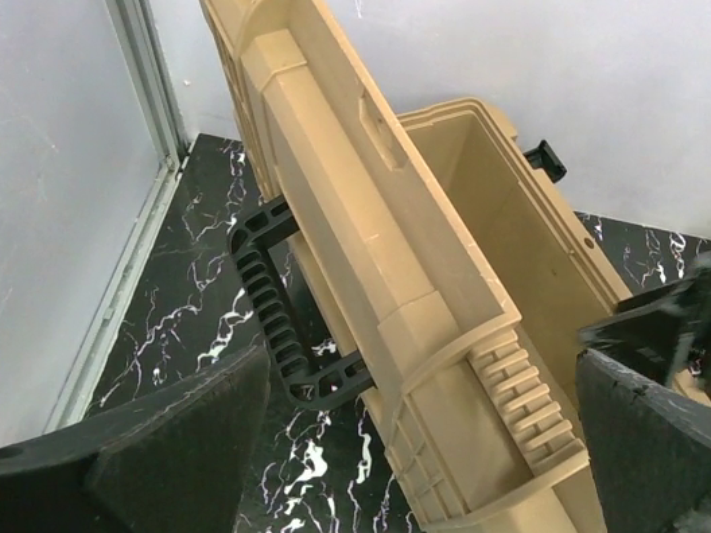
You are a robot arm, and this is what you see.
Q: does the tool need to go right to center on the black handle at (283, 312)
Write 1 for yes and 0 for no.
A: 0
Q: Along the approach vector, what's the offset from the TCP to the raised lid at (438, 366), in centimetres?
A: around 2.6 cm
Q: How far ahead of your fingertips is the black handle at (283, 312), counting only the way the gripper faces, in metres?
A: around 0.126 m
